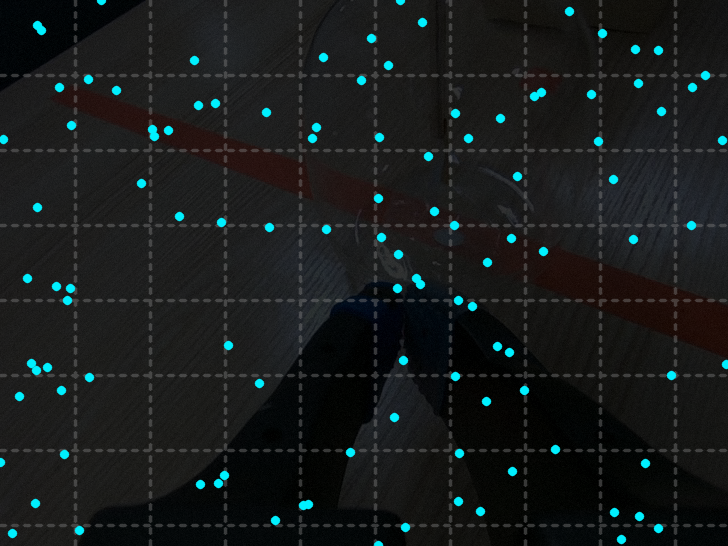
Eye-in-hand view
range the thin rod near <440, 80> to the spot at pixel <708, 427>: 5 in
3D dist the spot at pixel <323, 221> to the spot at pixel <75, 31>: 15 in
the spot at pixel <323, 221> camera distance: 8 in
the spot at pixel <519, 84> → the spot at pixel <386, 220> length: 5 in
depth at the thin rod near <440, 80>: 5 in
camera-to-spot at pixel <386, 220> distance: 8 in
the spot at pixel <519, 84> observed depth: 9 in
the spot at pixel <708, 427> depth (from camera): 5 in
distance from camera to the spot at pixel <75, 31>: 16 in
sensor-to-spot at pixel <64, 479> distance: 6 in
